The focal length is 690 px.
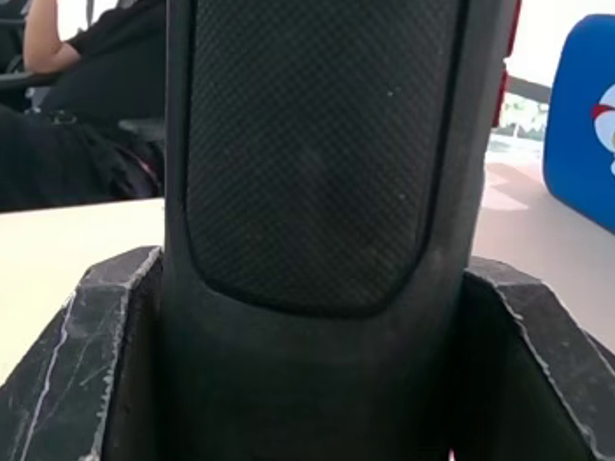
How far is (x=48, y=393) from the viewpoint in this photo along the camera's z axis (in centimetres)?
6.0

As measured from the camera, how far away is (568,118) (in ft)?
2.25

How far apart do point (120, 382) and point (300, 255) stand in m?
0.02

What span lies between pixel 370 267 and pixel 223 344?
0.02 meters

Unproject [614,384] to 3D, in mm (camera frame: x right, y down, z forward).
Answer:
(27, 14, 65)

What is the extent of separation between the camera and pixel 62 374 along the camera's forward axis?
0.203 ft

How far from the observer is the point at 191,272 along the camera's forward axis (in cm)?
6.9

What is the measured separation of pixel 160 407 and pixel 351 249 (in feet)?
0.10

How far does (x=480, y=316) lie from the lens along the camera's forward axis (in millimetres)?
78

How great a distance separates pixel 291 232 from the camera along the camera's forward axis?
63 mm

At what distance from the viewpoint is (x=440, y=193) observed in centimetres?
6.5

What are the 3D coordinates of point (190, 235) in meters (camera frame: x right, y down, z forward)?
(-0.012, 0.000, 0.068)

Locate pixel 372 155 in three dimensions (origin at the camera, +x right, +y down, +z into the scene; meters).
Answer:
(0.006, -0.007, 0.061)

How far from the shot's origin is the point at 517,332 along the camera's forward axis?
2.79 inches

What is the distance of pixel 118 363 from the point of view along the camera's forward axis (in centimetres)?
6.3

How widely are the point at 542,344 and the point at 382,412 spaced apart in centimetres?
1.7

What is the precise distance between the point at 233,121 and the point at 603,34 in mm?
667
